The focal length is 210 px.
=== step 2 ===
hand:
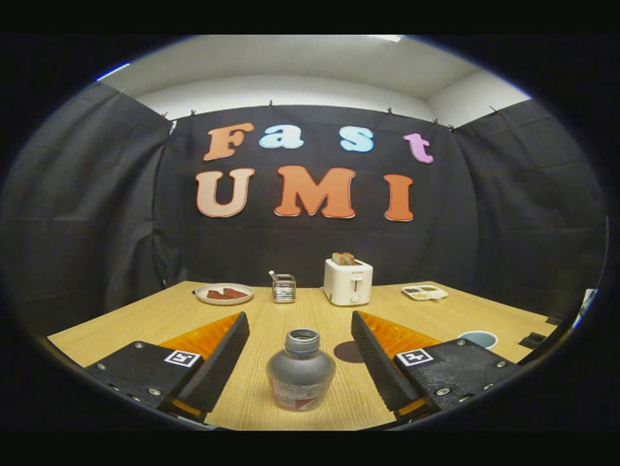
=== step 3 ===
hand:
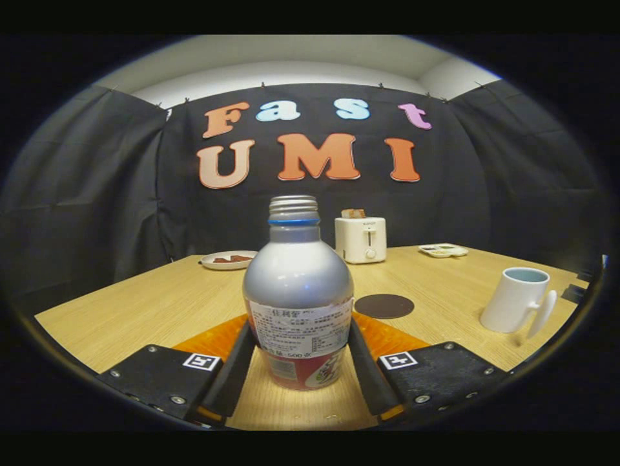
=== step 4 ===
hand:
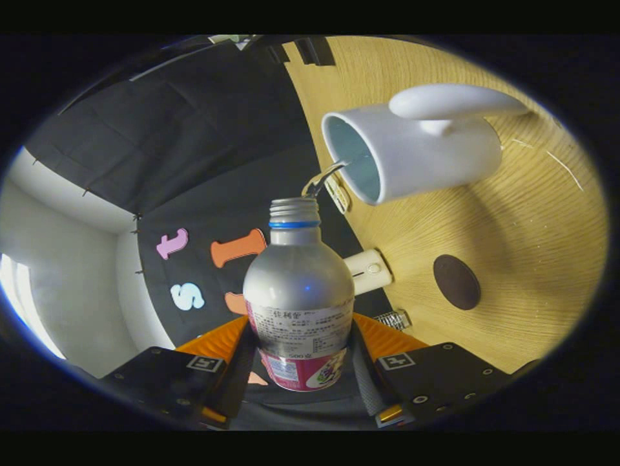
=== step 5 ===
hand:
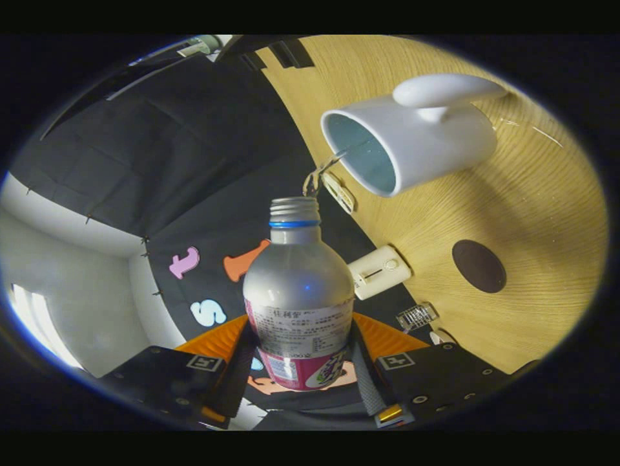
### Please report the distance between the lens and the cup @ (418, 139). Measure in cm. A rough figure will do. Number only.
10

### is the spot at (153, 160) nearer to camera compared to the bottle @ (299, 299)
No

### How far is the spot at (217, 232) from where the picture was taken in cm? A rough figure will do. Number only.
103

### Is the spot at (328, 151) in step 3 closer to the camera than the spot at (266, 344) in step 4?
No

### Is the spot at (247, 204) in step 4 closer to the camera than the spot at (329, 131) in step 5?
No

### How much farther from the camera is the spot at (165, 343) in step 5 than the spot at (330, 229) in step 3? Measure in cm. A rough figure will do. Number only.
27

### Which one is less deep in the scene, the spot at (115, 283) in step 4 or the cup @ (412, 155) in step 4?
cup @ (412, 155) in step 4

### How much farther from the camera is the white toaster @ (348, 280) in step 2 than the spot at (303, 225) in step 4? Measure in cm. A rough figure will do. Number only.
54

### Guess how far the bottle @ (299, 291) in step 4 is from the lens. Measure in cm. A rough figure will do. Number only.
9

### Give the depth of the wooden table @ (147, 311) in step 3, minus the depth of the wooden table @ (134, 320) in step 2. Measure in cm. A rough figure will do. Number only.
-9

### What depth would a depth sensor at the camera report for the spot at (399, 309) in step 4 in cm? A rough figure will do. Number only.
62

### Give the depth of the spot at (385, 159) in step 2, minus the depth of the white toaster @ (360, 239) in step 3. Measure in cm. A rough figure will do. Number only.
40

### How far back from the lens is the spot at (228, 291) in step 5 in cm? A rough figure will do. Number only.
95

